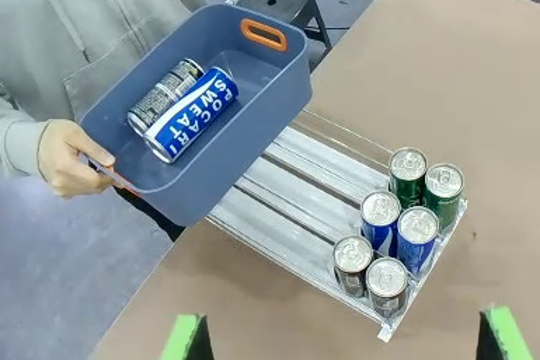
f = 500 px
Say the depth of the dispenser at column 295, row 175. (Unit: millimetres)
837 mm

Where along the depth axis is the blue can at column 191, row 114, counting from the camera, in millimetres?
619 mm

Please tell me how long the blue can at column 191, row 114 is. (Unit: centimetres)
13.8 cm

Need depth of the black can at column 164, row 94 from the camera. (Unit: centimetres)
63.8 cm

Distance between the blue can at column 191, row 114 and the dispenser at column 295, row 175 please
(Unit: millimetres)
259 mm

